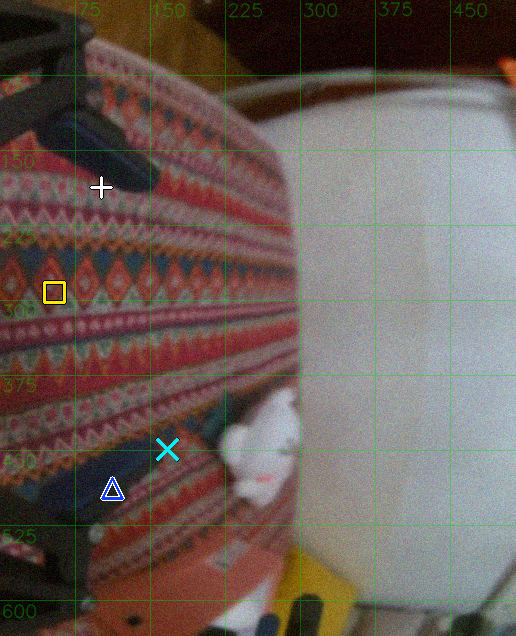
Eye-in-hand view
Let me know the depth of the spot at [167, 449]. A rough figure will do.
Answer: 30 cm
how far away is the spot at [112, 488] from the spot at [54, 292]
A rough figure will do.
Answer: 22 cm
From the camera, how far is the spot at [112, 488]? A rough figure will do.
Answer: 6 cm
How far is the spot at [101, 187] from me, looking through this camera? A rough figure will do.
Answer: 23 cm
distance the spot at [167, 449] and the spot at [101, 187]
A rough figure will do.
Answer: 35 cm
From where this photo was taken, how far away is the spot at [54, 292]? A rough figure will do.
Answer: 19 cm
